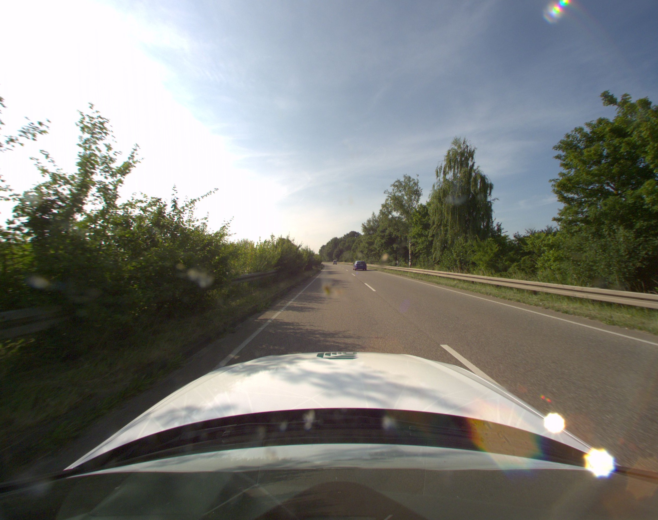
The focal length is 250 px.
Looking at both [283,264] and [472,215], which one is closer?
[283,264]

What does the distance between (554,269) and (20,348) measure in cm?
1570

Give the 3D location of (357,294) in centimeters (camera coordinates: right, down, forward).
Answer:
(107, 159, 1103)

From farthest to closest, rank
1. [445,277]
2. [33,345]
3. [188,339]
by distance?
1. [445,277]
2. [188,339]
3. [33,345]

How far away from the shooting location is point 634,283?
9.26 metres

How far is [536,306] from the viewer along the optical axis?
761 cm

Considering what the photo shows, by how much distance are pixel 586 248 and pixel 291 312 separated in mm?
10820

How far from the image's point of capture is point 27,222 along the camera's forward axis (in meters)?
3.13

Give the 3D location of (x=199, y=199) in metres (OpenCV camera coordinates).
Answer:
(-2.68, -1.16, 4.90)

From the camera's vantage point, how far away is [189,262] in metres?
5.22

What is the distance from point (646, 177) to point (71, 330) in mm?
15919

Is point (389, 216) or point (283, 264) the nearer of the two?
point (283, 264)

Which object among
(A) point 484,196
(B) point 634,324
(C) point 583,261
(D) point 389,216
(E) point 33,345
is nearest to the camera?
(E) point 33,345

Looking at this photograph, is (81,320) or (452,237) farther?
(452,237)

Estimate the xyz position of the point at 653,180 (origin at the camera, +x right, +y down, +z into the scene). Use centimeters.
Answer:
(1122, -271, 862)

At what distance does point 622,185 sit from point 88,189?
14784 mm

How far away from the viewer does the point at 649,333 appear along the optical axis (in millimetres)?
4813

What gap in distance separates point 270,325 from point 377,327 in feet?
8.28

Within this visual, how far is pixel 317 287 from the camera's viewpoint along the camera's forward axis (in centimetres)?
1410

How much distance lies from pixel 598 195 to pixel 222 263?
43.7ft

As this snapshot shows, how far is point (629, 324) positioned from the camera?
17.2 ft

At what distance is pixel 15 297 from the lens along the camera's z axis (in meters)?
2.85

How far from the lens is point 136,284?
3920mm
